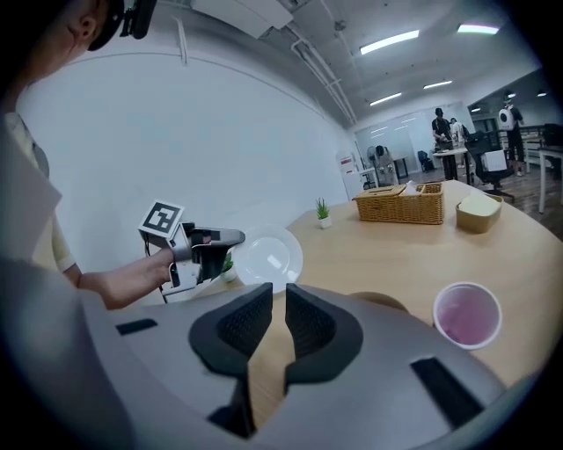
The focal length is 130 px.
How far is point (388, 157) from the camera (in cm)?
283.4
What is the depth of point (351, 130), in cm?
388.8
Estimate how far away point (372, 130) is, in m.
3.555
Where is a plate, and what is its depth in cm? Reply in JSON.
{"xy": [270, 255], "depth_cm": 28.6}
